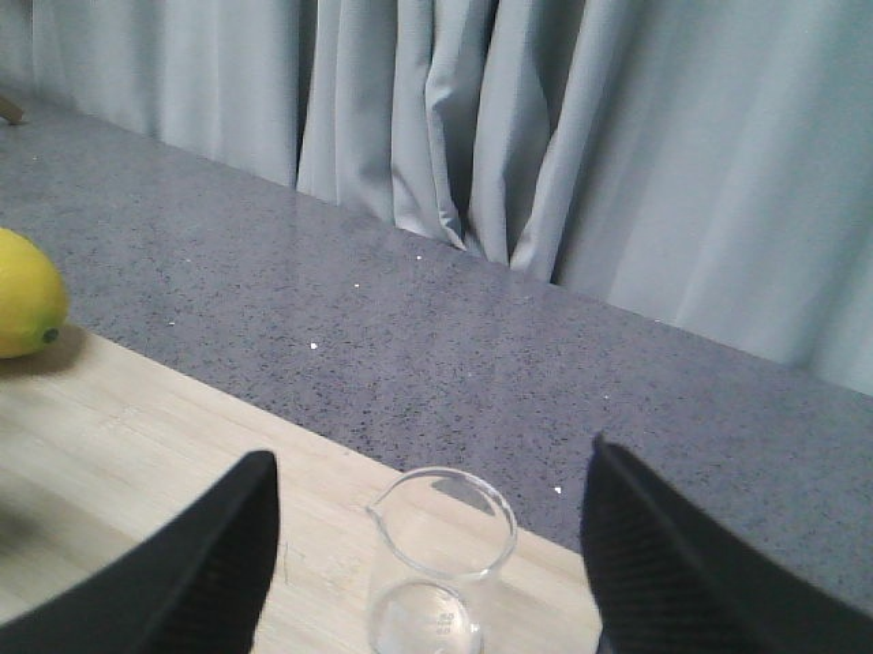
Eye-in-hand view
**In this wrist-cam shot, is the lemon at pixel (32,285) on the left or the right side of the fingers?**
left

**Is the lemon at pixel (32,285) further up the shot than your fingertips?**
yes

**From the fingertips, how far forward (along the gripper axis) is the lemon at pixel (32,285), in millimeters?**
222mm

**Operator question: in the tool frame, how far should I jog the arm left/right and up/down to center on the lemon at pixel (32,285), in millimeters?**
left: 200mm and down: 34mm

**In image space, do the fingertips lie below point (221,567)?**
no

